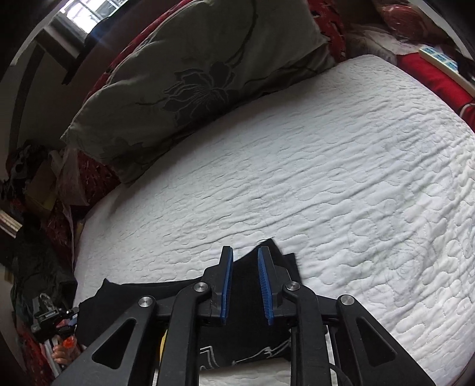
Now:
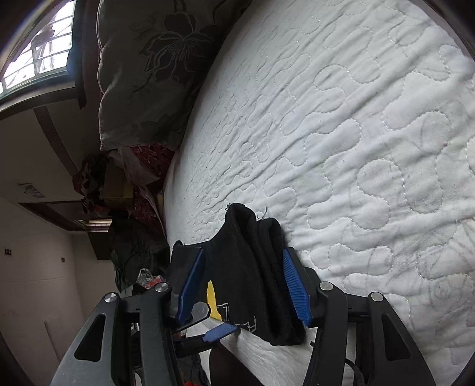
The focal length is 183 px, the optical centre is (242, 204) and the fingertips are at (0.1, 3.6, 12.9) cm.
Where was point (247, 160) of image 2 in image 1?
[255, 212]
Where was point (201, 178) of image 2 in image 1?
[178, 218]
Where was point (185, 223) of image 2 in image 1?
[131, 260]
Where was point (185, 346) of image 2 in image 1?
out of view
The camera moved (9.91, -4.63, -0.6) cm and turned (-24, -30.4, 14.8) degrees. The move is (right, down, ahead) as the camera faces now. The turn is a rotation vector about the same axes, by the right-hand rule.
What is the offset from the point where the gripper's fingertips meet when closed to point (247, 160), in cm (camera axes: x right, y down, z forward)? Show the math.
Match in image 1: (255, 212)
Lens distortion: small
Corrected for the turn = (255, 212) rotated by (24, 30.4, -14.8) degrees = (365, 103)
Parallax in x = 365 − 247 = 118 px
Pixels from centre = 365 − 242 = 123 px
Depth = (focal length × move right − pixels from centre × move ahead) / parallax = (183 × 9.91 − 123 × (-0.6)) / 118 = (1813.53 − (-73.8)) / 118 = 1887.33 / 118 = 16.0 cm
Right of the camera = (x − centre x) × depth / focal length = (247 − 242) × 16.0 / 183 = 0.4 cm
Down from the camera = (y − centre y) × depth / focal length = (160 − 204) × 16.0 / 183 = -3.8 cm
Offset = (right, down, depth) − fingertips = (0.4, -3.8, 16.0) − (0.1, 3.6, 12.9) = (0.3, -7.4, 3.1) cm
Between the fingers? no
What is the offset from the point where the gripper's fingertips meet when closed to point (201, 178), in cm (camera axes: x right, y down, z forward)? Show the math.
Match in image 1: (178, 218)
Lens distortion: small
Corrected for the turn = (178, 218) rotated by (24, 30.4, -14.8) degrees = (273, 142)
Parallax in x = 273 − 201 = 72 px
Pixels from centre = 273 − 242 = 31 px
Depth = (focal length × move right − pixels from centre × move ahead) / parallax = (183 × 9.91 − 31 × (-0.6)) / 72 = (1813.53 − (-18.6)) / 72 = 1832.13 / 72 = 25.4 cm
Right of the camera ≈ -5.9 cm
Down from the camera ≈ -3.6 cm
Offset = (right, down, depth) − fingertips = (-5.9, -3.6, 25.4) − (0.1, 3.6, 12.9) = (-6.0, -7.2, 12.5) cm
Between the fingers? no
